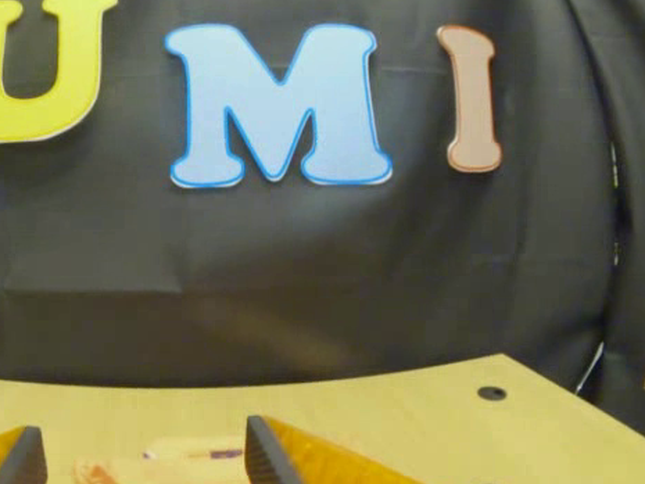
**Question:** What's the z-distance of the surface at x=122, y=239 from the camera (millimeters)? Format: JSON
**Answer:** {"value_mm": 636}

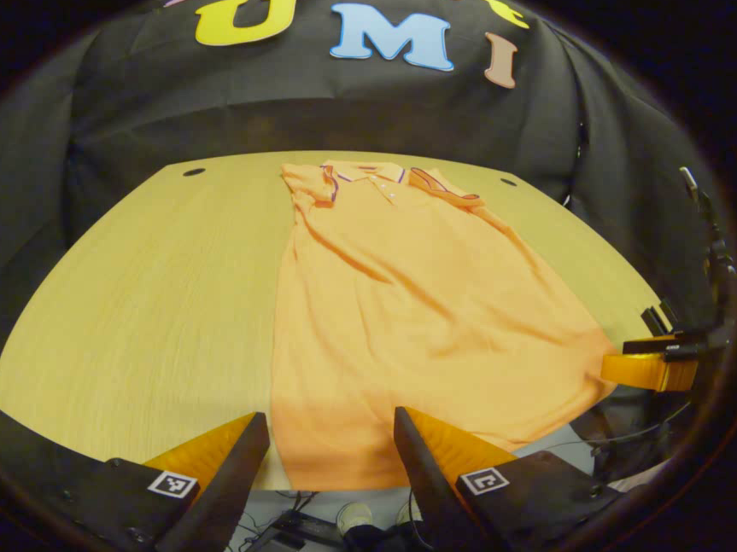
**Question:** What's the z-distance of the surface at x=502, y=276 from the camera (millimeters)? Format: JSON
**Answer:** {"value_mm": 285}

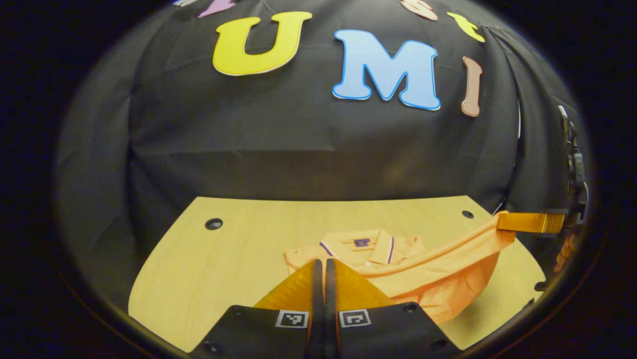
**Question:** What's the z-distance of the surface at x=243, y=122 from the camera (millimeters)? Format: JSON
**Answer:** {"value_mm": 492}

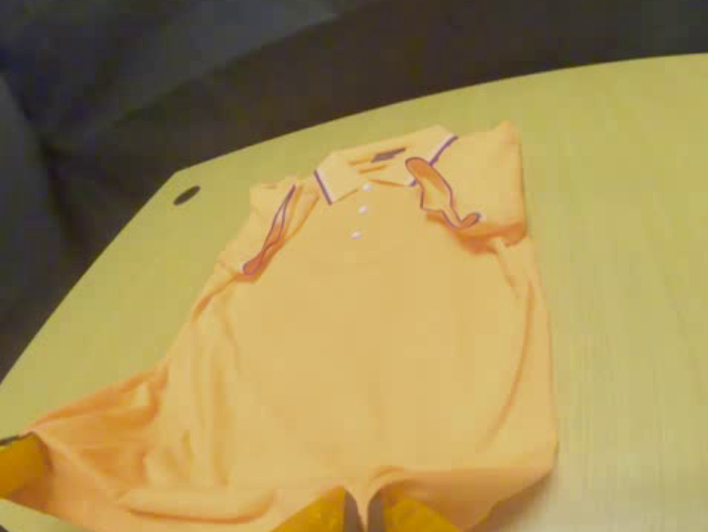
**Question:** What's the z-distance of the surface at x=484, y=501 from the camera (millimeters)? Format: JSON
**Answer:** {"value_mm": 164}

